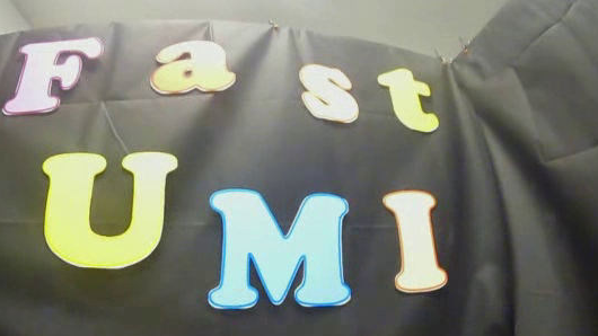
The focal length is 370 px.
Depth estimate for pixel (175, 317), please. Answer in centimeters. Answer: Roughly 66.7cm from the viewpoint.
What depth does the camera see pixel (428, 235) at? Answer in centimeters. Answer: Its depth is about 97.0cm.
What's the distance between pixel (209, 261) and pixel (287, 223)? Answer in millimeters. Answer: Roughly 208mm in a straight line.
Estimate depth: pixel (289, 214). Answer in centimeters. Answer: 86.2cm from the camera.
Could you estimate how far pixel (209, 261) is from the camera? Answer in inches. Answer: 29.5in.
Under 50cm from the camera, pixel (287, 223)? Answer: no
